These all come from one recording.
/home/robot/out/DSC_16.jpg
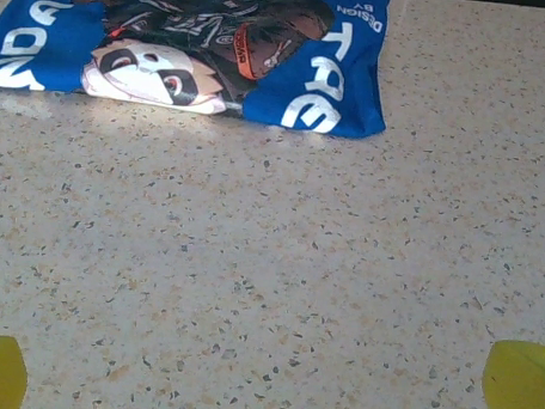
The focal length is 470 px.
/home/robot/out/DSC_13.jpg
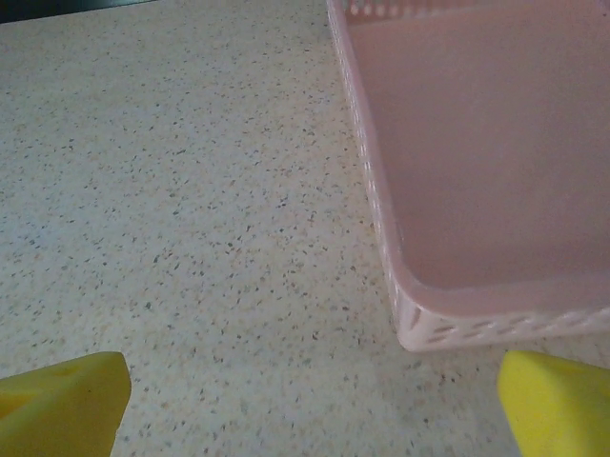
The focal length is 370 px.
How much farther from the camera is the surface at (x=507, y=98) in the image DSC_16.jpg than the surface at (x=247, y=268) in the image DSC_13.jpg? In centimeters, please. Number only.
9.7
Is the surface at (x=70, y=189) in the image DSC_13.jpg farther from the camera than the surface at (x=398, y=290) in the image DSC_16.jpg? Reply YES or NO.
YES
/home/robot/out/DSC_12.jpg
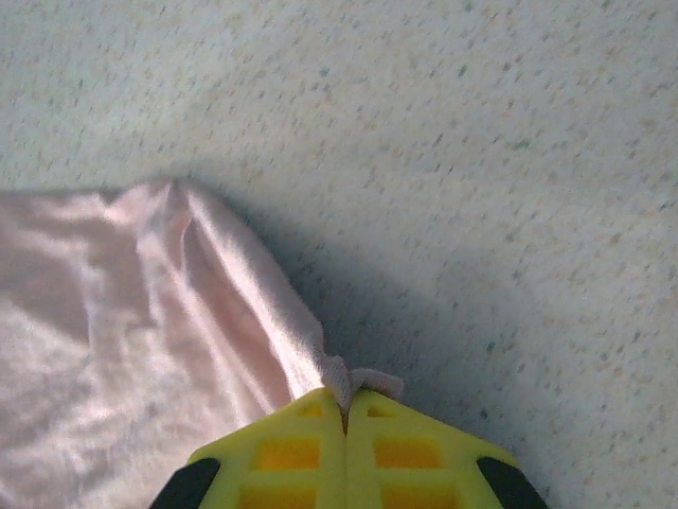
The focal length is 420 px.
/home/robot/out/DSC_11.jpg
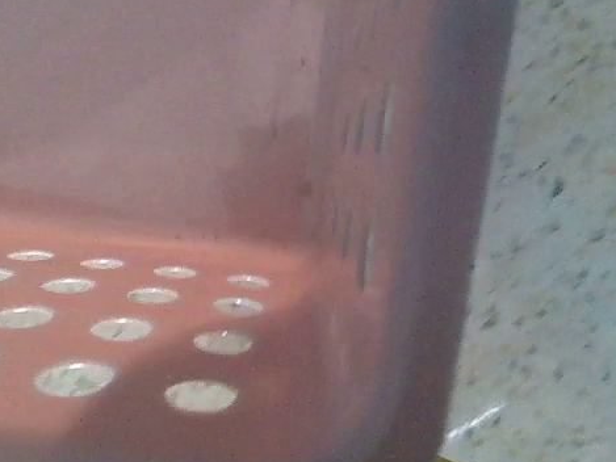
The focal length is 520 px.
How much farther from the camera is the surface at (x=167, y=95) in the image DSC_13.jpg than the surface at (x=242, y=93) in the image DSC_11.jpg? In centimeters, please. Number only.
21.6
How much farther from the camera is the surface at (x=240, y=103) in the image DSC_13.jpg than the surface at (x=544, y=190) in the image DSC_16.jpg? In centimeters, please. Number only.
5.5
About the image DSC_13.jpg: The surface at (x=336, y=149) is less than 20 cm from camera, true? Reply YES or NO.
NO
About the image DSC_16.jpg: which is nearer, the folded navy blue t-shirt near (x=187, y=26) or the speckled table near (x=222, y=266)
speckled table
